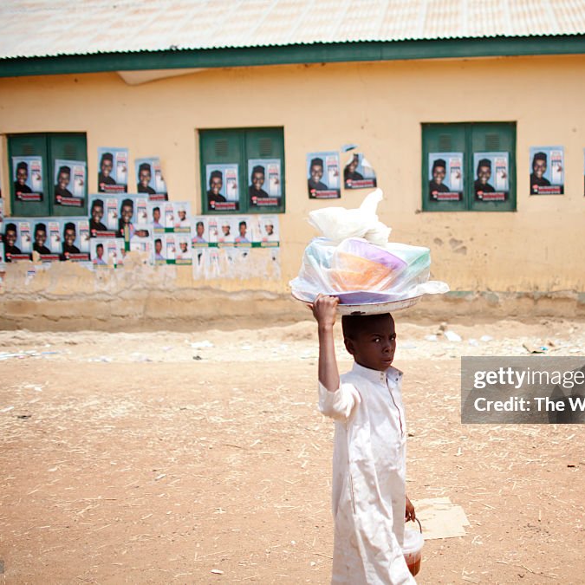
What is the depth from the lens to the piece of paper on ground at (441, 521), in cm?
375.1
